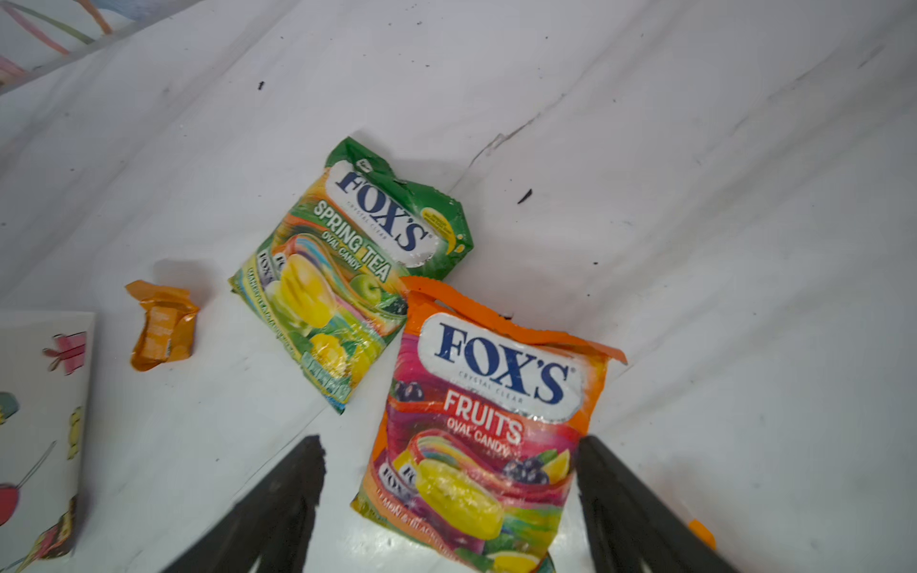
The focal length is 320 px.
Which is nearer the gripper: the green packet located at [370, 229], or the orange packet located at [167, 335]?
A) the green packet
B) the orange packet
A) the green packet
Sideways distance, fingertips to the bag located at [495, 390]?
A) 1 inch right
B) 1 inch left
A) 1 inch right
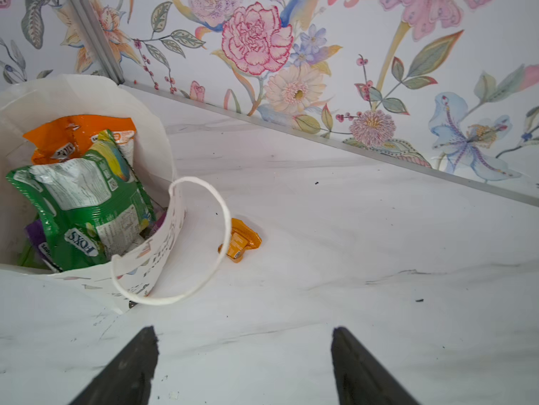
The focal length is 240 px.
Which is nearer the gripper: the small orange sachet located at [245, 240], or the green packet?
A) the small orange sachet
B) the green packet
B) the green packet
